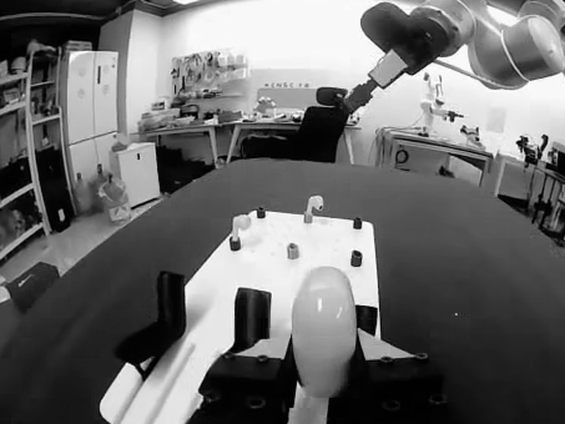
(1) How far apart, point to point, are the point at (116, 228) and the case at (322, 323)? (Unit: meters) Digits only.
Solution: 2.52
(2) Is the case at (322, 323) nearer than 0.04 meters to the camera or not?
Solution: no
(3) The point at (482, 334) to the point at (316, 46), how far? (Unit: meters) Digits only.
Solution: 3.26
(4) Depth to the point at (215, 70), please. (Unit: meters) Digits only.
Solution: 3.00
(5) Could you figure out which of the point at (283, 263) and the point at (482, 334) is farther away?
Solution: point at (283, 263)
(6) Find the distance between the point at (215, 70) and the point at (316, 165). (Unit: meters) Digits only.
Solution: 3.08
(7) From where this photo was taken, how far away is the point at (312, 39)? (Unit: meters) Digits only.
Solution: 2.64
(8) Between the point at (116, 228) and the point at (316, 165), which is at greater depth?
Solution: point at (116, 228)
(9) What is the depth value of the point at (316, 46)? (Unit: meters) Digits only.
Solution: 2.66
